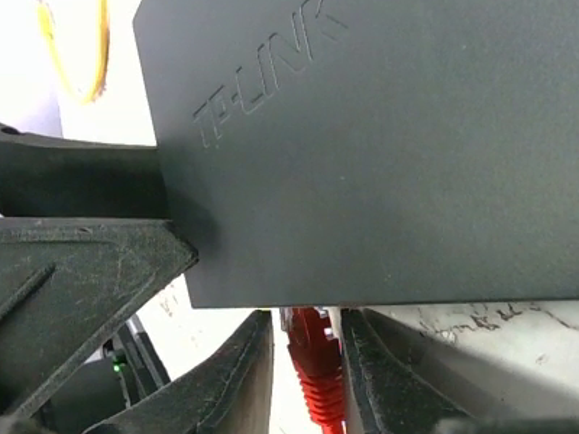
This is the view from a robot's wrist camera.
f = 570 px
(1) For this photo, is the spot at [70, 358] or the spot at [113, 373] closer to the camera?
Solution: the spot at [70, 358]
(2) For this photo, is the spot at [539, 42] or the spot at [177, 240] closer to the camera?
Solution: the spot at [539, 42]
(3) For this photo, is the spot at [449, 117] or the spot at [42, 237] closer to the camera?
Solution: the spot at [449, 117]
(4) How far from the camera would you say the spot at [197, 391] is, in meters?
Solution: 0.090 m
